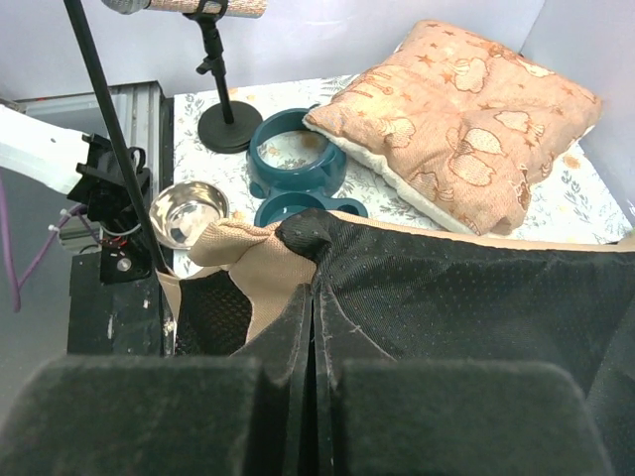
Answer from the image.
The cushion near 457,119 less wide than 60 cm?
Yes.
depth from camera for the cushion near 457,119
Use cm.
58.1
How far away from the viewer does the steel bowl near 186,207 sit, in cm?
59.8
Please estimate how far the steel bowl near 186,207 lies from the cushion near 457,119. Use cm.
43.3
